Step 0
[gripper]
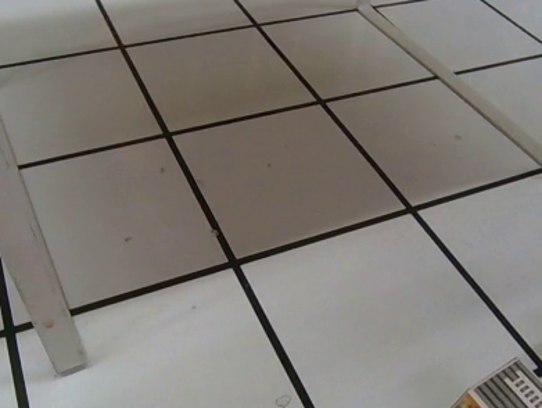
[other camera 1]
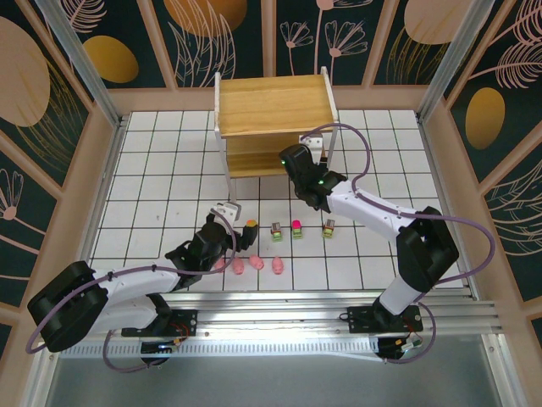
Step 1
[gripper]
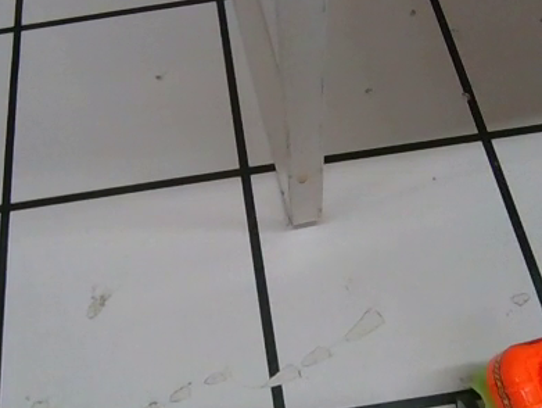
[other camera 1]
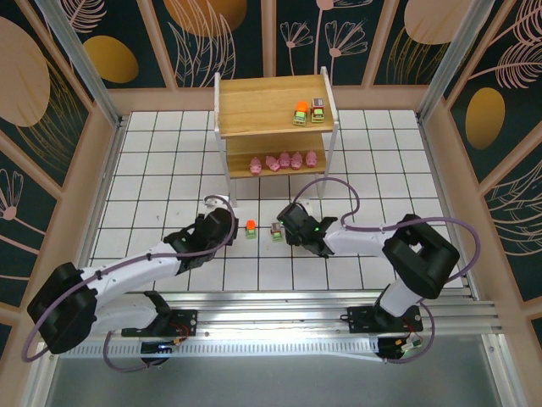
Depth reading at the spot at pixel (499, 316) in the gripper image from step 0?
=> about 0.245 metres
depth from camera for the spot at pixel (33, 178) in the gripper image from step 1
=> about 0.230 metres
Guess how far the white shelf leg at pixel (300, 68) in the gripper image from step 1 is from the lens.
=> about 0.139 metres
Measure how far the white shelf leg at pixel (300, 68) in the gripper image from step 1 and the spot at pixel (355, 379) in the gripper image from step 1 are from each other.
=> about 0.106 metres
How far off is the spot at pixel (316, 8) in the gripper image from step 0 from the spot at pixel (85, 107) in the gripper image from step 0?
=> about 0.205 metres
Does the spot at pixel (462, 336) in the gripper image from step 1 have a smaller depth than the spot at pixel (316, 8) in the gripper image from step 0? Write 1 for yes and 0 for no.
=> 1
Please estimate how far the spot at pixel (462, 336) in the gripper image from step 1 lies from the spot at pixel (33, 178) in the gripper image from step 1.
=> about 0.181 metres
